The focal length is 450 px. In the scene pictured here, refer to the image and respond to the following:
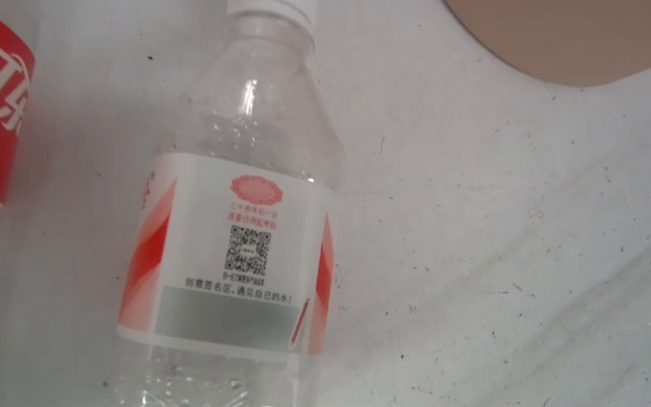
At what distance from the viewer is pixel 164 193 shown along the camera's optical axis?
0.124 meters

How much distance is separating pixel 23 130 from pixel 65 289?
0.054 meters

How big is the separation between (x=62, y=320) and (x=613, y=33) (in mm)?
234

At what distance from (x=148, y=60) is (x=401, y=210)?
12.0 cm

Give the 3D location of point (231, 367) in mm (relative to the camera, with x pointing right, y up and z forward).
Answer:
(-27, -43, 123)

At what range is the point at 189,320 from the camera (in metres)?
0.118

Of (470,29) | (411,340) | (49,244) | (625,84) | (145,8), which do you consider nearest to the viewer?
(49,244)

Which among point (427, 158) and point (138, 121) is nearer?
point (138, 121)

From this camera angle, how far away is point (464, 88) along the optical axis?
22.8 cm

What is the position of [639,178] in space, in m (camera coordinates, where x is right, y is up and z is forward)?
(0.169, 0.012, 0.267)

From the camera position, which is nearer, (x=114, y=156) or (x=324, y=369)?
(x=114, y=156)

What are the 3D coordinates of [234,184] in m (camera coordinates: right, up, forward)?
(-0.026, 0.005, 0.126)

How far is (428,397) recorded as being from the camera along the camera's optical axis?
199mm

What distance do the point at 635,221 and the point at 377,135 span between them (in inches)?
6.23

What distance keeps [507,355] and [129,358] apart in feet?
0.551

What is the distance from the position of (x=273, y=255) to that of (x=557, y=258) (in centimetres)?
17.0

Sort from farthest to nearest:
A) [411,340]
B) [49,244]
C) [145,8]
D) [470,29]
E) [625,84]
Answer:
[625,84]
[470,29]
[411,340]
[145,8]
[49,244]

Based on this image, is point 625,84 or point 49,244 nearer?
point 49,244

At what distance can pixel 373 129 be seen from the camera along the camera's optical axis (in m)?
0.205

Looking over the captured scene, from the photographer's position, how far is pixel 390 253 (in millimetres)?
201

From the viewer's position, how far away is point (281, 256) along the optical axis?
0.424 ft

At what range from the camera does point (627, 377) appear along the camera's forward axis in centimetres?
24.5

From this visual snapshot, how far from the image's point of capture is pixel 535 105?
24.5 cm
